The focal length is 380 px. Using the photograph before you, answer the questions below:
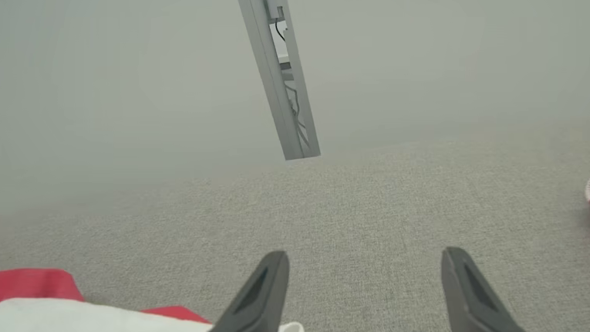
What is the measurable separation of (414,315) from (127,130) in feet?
2.33

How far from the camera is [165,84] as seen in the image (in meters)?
0.73

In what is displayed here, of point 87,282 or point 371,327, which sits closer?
point 371,327

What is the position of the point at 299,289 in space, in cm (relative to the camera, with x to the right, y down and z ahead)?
(0.2, 7.5, 22.8)

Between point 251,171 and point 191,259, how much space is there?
0.17m

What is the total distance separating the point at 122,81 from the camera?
2.428 feet

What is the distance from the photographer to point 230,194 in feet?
1.25

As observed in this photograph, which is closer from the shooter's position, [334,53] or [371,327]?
[371,327]

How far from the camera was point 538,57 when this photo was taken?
60.8cm

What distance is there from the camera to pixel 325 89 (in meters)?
0.70

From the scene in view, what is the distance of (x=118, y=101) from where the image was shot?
75.7cm

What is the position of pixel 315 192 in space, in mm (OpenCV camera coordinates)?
(17, 24, 343)

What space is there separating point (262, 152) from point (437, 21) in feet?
1.26

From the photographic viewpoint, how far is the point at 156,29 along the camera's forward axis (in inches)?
27.45

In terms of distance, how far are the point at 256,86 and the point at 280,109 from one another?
56 millimetres

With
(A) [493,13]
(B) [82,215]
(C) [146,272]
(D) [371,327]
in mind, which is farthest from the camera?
(A) [493,13]

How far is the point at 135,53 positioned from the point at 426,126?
51.4cm

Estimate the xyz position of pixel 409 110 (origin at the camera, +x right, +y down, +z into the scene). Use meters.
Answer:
(0.206, -0.102, 0.687)

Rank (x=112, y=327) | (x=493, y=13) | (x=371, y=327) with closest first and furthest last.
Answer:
(x=112, y=327)
(x=371, y=327)
(x=493, y=13)

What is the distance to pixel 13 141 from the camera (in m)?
0.82

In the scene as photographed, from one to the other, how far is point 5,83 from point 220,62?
0.39 meters

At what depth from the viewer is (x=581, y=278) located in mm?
183

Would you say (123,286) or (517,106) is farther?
(517,106)
